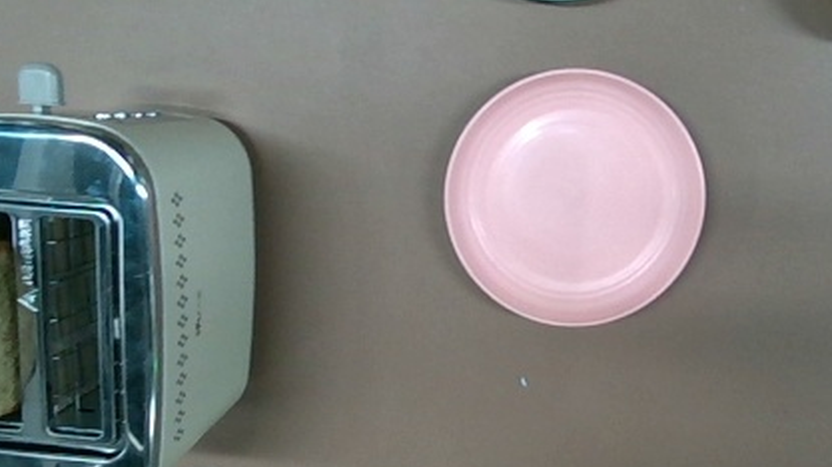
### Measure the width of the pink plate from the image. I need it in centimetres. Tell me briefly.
Just about 20 cm.

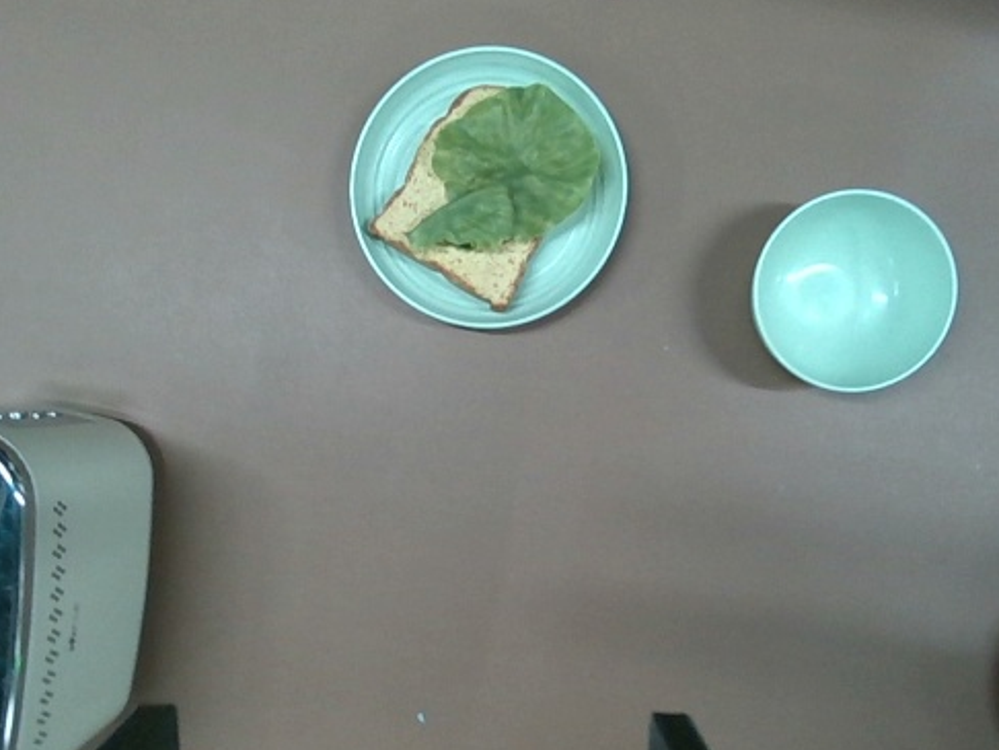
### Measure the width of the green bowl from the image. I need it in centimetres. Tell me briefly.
Just about 13 cm.

